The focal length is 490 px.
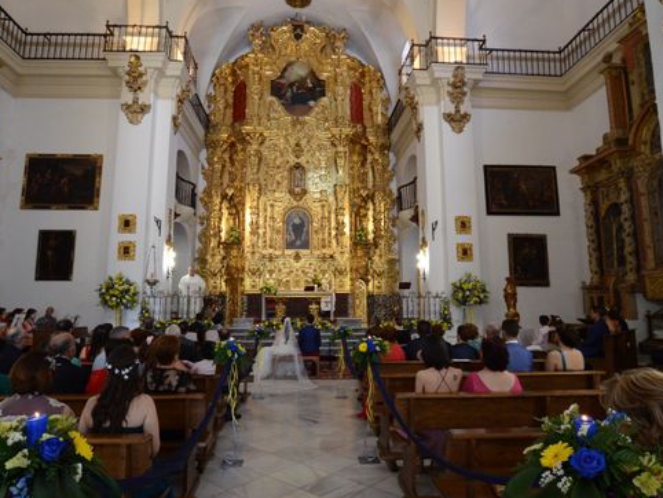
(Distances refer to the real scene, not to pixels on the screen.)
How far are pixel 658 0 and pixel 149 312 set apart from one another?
1122cm

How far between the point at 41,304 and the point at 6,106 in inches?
212

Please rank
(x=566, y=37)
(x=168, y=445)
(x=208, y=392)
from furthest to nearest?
(x=566, y=37)
(x=208, y=392)
(x=168, y=445)

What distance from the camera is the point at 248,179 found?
62.7 ft

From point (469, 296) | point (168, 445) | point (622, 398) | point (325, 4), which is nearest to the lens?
point (622, 398)

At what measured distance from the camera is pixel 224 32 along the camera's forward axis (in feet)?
60.2

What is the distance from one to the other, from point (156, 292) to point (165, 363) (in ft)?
28.9

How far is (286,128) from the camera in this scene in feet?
64.5

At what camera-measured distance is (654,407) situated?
175 cm

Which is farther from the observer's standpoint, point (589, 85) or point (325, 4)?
point (325, 4)

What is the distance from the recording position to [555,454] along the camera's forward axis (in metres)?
1.65

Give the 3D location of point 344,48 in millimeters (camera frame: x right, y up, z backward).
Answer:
(526, 8211, -20208)

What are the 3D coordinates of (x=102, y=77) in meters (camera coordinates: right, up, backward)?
(-6.32, 4.72, -13.42)

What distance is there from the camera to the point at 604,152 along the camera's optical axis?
11385mm

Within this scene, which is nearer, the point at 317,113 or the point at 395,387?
the point at 395,387

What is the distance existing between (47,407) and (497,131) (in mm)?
13639

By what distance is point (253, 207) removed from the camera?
19.0 m

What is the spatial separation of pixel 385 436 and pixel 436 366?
1.17m

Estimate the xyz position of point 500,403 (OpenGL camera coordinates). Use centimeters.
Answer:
(126, -116, -373)

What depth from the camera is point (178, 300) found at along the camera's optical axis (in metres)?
13.4

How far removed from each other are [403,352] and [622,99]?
8522 millimetres

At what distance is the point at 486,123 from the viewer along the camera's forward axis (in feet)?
46.4
